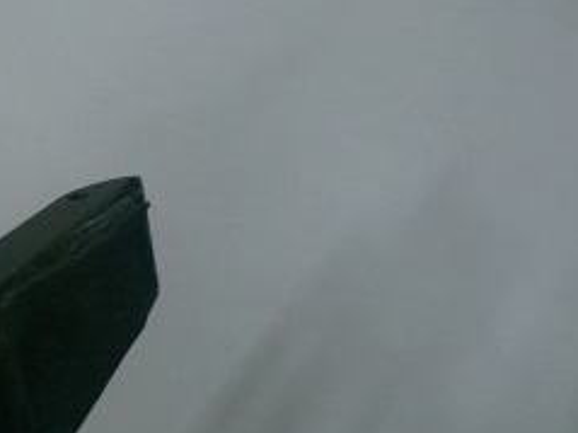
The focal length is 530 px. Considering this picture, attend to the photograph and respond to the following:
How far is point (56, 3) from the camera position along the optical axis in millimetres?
220

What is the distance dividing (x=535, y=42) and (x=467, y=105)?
0.046 metres

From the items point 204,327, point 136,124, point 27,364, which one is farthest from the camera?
point 136,124

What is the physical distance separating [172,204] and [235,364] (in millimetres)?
56

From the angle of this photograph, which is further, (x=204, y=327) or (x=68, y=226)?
(x=204, y=327)

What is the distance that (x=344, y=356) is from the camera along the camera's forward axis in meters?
0.151

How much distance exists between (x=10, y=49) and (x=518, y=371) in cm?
20.9

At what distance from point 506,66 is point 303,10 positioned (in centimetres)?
8.4

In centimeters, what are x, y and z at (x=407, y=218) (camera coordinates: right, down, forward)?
(3.9, 0.1, 16.9)

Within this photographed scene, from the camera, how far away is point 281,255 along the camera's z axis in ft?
0.547

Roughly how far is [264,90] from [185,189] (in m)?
0.048

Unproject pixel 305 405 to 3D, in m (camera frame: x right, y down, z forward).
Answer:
(0.005, 0.052, 0.146)

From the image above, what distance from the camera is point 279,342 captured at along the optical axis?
0.155 m

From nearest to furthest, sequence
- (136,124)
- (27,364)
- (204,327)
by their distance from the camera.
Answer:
(27,364)
(204,327)
(136,124)

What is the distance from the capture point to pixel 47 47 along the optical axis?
20.9cm

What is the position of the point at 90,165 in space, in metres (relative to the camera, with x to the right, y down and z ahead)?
(-0.064, -0.017, 0.185)

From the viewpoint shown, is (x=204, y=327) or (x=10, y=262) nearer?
(x=10, y=262)

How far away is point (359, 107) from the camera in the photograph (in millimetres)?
190

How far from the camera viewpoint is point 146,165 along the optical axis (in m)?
0.184

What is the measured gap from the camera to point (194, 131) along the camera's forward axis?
0.621 feet

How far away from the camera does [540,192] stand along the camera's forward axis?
0.170 meters

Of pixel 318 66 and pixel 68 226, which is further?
pixel 318 66
